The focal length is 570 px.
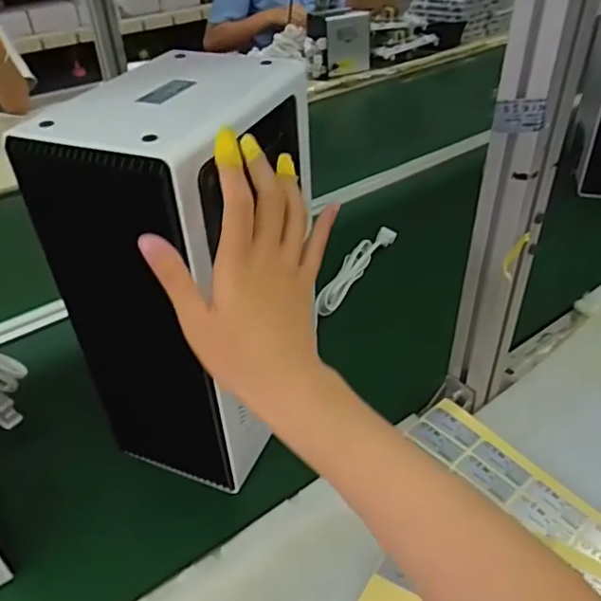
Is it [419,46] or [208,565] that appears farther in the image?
[419,46]

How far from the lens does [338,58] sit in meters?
1.48

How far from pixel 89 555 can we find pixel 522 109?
61.5 centimetres

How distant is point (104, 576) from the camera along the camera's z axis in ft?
1.96

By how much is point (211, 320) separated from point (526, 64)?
0.29m

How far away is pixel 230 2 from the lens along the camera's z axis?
181.0cm

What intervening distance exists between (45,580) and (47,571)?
0.69 inches

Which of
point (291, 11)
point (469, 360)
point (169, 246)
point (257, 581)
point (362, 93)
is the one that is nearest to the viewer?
point (169, 246)

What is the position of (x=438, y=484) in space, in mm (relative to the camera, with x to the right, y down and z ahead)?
(74, 99, 307)

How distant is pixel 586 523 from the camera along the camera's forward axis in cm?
49.5

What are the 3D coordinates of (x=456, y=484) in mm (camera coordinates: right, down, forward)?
(83, 98, 306)

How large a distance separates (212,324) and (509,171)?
0.27 m

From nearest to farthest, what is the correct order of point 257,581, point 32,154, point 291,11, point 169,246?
point 169,246 < point 32,154 < point 257,581 < point 291,11

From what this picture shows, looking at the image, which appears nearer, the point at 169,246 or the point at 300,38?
the point at 169,246

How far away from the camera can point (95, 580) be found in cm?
58.9

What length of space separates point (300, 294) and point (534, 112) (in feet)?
0.72

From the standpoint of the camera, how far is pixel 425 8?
68.67 inches

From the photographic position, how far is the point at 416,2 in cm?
176.0

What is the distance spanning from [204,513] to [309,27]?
1279 millimetres

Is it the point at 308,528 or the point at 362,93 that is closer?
the point at 308,528

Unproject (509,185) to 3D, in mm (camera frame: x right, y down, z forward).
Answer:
(166, -92, 457)

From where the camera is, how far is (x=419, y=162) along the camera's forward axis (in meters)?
1.09

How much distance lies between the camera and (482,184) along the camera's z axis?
0.48 m
